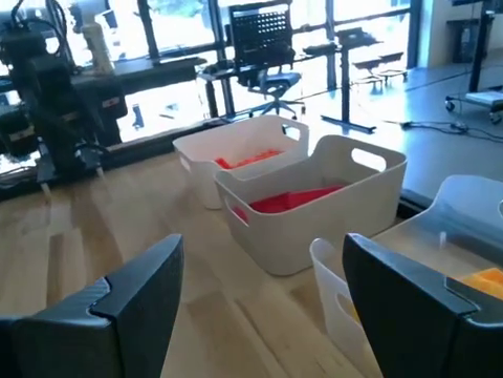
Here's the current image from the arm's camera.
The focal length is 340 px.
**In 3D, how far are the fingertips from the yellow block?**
0.258 m

